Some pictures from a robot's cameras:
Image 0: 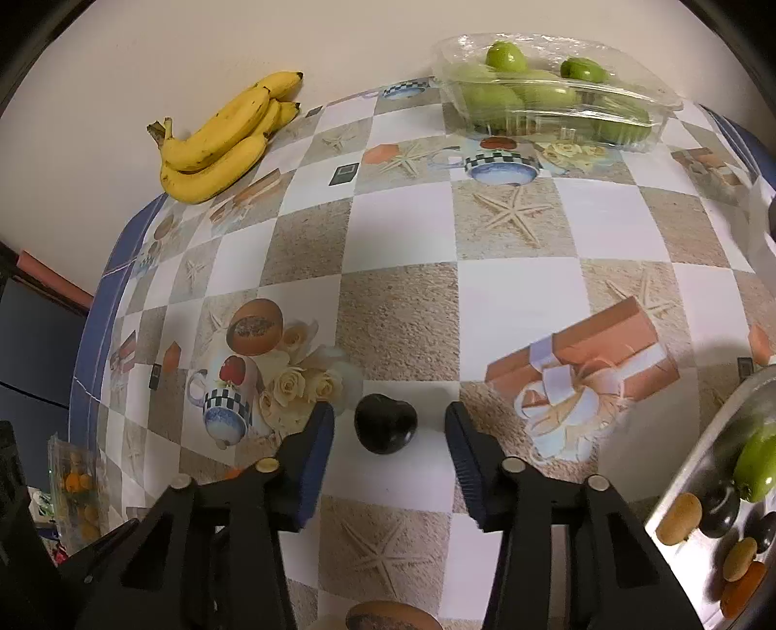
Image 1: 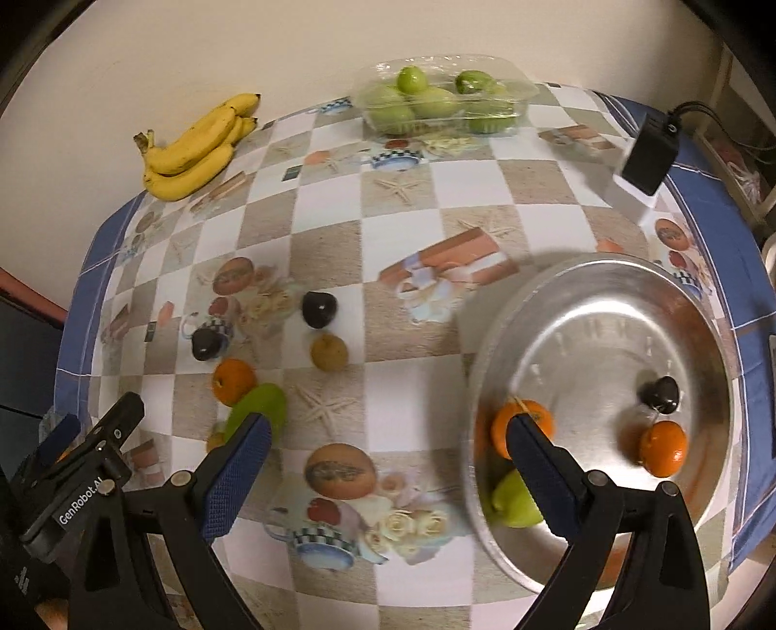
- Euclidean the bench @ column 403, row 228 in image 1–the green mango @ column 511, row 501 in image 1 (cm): 21
